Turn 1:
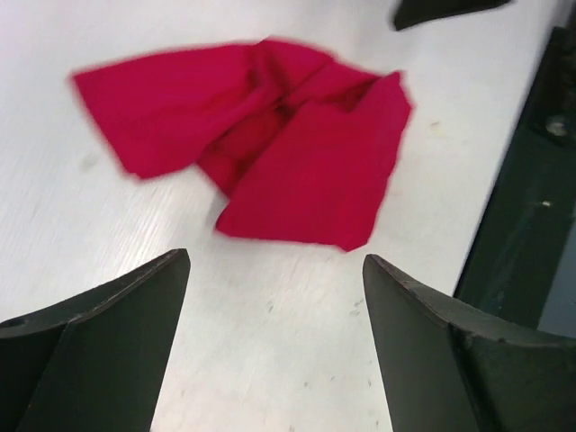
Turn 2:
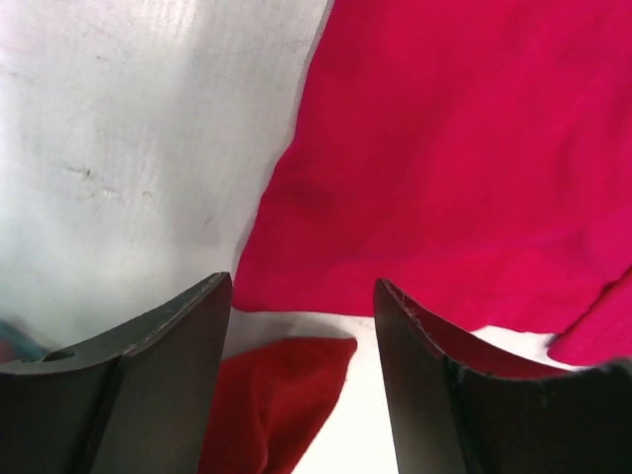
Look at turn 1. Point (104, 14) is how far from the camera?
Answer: 0.34 m.
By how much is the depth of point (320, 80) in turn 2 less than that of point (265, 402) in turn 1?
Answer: 0.26 m.
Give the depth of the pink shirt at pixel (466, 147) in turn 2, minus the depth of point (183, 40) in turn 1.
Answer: -0.21 m.
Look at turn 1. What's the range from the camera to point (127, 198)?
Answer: 0.35 m.
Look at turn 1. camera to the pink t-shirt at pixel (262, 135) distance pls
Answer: 0.36 m.
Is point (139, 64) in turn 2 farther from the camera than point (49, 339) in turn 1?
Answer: Yes.
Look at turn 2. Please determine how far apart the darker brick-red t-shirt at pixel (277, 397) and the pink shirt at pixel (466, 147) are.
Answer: 0.13 m.
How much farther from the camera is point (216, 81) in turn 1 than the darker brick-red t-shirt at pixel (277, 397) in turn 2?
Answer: 0.20 m.
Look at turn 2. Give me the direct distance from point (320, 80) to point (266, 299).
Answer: 0.10 m.
